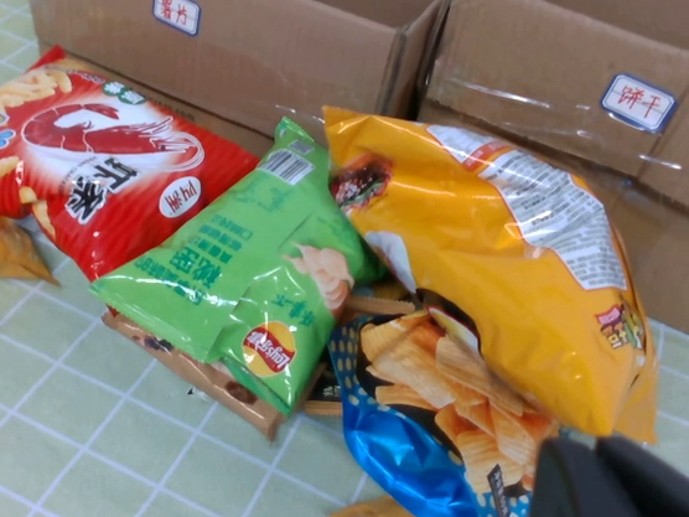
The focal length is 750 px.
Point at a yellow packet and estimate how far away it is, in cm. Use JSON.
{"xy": [503, 241], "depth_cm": 37.5}
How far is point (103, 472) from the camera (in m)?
0.400
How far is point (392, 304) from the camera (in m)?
0.462
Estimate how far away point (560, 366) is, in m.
0.320
